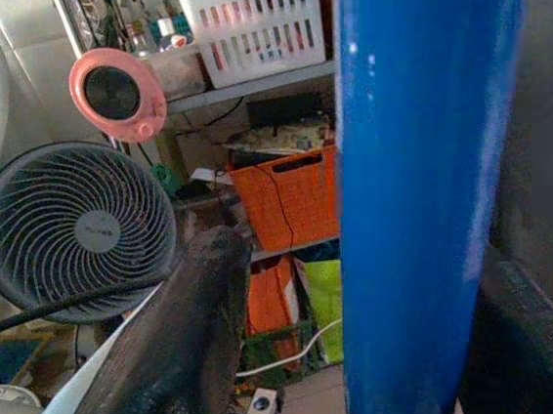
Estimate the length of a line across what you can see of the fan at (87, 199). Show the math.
Real size ≈ 23.7 cm
Edge pixels: (87, 144), (87, 292)
Size in pixels = 292 - 144 = 148 px
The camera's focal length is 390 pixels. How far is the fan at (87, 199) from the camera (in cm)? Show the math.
Distance from the camera = focal length × real size / size in pixels = 390 × 23.7 / 148 = 62.5 cm
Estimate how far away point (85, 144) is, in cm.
60.8
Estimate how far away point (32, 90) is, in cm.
113.4
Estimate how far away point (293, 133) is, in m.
0.932
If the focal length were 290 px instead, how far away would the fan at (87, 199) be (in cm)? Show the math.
Distance from the camera = focal length × real size / size in pixels = 290 × 23.7 / 148 = 46.4 cm
